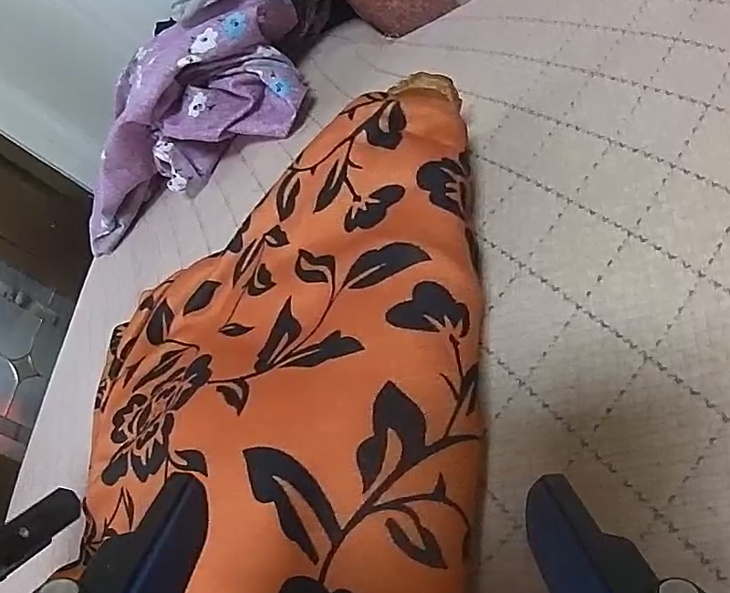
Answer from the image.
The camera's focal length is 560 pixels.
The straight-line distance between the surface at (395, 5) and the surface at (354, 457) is 420 mm.
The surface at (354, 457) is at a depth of 161 mm.
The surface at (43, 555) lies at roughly 417 mm from the camera.
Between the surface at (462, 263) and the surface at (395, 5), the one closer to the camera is the surface at (462, 263).
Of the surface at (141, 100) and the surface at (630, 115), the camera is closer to the surface at (630, 115).
